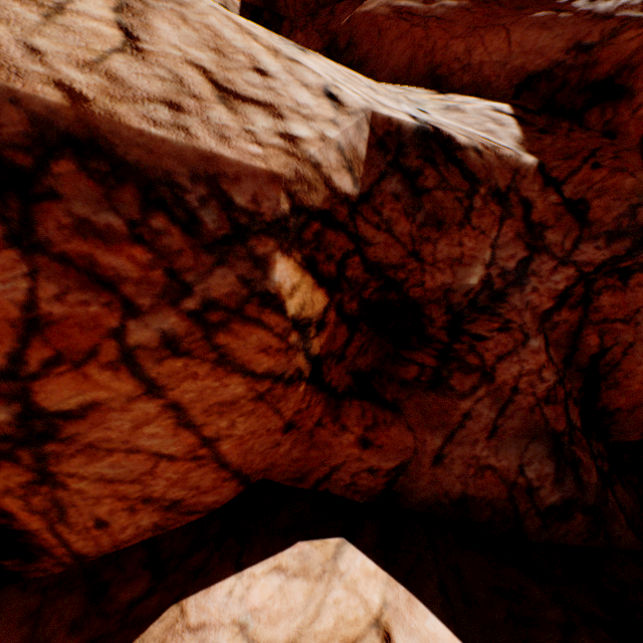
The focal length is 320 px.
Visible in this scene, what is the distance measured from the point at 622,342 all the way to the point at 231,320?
5.99m

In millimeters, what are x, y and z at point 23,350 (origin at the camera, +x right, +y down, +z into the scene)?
(-2468, 237, 2664)

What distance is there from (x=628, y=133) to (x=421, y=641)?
7972 millimetres

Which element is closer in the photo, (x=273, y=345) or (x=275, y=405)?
(x=273, y=345)

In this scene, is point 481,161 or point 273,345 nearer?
point 273,345

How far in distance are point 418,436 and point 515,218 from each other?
3683 millimetres

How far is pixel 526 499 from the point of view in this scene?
15.4 ft

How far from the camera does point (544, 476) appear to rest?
187 inches

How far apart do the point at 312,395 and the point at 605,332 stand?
4.75 m

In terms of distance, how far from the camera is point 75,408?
2.84 m

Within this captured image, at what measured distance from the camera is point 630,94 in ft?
18.4

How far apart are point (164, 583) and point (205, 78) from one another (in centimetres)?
548

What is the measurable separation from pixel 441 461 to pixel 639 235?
477 centimetres

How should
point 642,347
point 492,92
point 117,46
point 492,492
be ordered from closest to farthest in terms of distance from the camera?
point 117,46
point 492,492
point 642,347
point 492,92

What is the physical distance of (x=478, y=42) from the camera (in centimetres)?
743

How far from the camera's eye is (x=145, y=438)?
10.6ft

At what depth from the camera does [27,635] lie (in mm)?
3287

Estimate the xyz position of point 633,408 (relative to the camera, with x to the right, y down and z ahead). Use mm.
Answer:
(5219, 1454, 5379)

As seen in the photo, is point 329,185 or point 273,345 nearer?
point 273,345

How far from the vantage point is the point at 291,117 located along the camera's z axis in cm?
363

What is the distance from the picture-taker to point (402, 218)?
4.48m

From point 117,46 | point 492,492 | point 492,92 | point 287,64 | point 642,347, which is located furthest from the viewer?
point 492,92

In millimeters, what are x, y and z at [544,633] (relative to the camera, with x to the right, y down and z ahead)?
(2290, 3210, 3309)
